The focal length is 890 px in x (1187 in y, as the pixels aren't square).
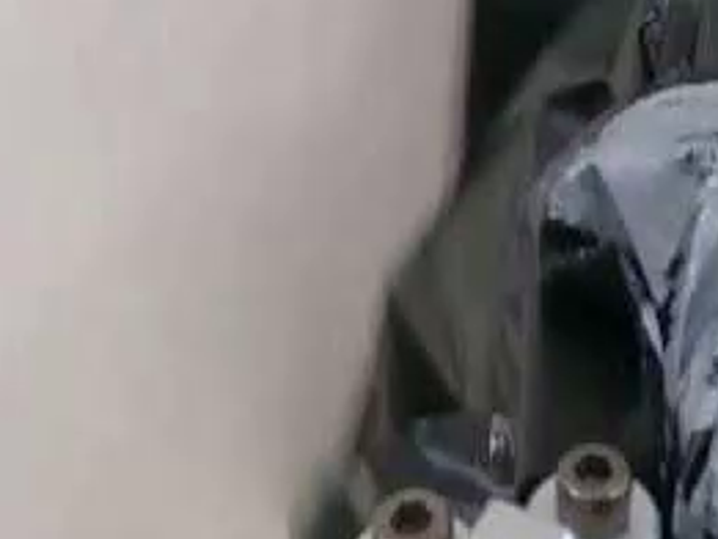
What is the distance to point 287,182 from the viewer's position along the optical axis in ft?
1.21

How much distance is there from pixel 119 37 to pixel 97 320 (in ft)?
0.32

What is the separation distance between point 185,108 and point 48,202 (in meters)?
0.06

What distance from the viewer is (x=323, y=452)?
435 mm

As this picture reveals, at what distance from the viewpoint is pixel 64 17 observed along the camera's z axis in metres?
0.34

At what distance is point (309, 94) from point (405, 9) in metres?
0.04

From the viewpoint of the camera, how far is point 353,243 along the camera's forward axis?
382 mm

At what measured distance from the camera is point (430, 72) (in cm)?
34.9

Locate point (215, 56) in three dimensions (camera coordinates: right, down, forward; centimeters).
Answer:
(-5.0, -5.9, 34.3)

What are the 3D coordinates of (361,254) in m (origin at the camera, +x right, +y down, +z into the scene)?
(0.003, -0.005, 0.386)

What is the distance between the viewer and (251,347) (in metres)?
0.41

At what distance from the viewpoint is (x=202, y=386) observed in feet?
1.35

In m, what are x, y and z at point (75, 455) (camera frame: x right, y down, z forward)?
(-0.120, 0.061, 0.427)

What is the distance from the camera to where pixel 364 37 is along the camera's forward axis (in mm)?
341

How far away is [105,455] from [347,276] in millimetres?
127

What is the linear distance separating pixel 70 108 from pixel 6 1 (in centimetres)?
3.4

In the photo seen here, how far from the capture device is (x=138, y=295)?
39.0 centimetres

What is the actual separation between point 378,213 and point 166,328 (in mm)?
96
